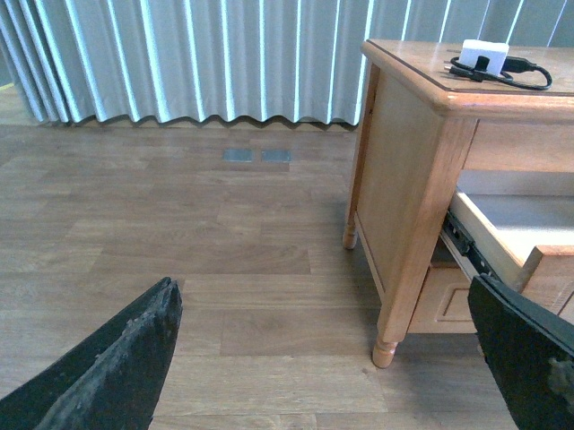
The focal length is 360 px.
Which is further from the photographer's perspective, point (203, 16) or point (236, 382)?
point (203, 16)

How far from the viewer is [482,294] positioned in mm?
93

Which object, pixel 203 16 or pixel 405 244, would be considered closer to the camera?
pixel 405 244

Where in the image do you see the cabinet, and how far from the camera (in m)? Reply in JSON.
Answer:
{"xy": [404, 178], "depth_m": 0.526}

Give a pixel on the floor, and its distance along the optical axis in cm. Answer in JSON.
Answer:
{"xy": [225, 270], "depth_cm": 89.8}

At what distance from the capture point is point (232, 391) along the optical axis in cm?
62.3

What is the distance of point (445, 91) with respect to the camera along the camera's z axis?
0.366 metres

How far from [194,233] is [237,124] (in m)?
0.976

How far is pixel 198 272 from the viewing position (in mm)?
886

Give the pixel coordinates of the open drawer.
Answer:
[502,234]

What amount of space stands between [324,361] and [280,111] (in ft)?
4.815

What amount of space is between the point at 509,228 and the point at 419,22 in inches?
55.02

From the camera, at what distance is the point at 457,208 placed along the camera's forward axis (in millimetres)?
439

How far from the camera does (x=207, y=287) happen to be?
0.843 metres

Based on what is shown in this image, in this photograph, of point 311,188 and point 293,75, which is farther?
point 293,75

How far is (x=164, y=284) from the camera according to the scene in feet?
0.299

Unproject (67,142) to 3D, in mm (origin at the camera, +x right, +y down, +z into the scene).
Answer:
(-989, -348, 1603)

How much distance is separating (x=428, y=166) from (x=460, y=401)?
17.46 inches

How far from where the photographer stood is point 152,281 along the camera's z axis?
855 mm

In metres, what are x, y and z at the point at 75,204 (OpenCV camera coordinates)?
(-0.683, -0.049, 1.151)
